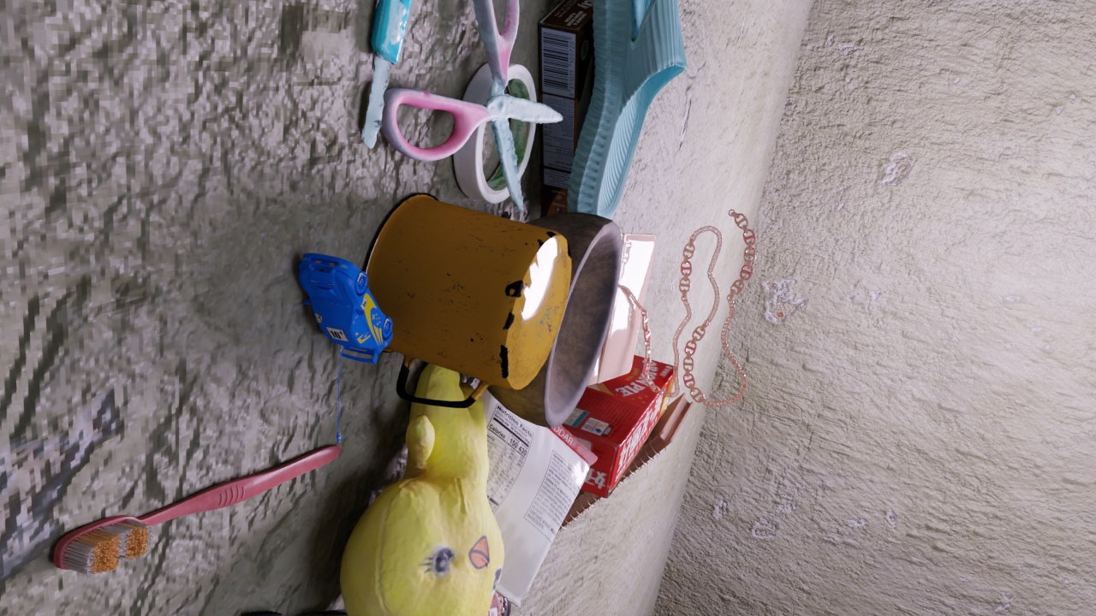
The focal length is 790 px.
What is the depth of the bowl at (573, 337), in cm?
59.3
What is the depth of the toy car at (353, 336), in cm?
39.9
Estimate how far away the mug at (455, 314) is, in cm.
47.0
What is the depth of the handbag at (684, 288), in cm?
76.1
